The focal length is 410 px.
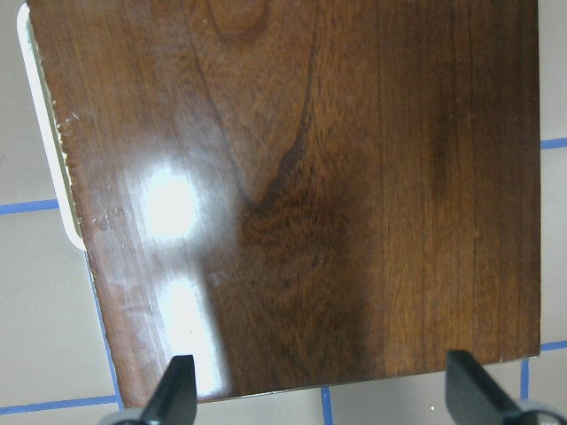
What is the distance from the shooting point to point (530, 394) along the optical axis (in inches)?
20.16

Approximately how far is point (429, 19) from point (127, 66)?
0.527ft

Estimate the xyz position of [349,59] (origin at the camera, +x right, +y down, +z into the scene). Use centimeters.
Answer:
(3.4, -8.2, 21.8)

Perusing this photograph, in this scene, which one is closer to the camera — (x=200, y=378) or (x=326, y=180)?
(x=326, y=180)

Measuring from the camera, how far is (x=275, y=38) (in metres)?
0.215

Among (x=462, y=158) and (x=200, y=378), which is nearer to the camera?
(x=462, y=158)

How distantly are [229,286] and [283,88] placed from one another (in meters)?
0.116

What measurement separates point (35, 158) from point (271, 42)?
1.091ft

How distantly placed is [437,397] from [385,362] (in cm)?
30.3

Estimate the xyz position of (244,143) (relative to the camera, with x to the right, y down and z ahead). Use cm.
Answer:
(-2.2, -3.9, 22.6)

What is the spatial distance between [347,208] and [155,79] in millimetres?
126

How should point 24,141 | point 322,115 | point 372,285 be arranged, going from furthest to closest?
point 24,141 → point 372,285 → point 322,115

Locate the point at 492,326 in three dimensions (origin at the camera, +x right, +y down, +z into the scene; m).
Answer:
(0.127, 0.069, 0.253)

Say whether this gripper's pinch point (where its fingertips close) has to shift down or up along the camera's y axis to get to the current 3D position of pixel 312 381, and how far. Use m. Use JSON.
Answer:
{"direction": "down", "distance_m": 0.047}

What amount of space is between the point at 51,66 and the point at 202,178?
0.096m

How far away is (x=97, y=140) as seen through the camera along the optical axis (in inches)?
8.77

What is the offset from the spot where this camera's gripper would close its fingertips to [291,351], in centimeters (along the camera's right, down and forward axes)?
(-0.9, 2.7, 9.2)

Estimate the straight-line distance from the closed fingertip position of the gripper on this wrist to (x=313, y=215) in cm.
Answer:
9.4

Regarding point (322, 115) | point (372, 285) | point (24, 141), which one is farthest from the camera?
point (24, 141)

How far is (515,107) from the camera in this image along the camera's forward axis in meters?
0.226

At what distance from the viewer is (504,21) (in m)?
0.216

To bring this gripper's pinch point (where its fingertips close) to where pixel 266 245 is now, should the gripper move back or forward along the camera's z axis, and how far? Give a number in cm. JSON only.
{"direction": "forward", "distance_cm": 7.8}

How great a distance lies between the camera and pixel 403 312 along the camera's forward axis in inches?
9.83

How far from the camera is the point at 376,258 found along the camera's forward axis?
0.242 metres

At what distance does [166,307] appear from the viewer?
24.4cm

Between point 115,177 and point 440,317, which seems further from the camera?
point 440,317

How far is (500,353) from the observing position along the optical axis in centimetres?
25.7
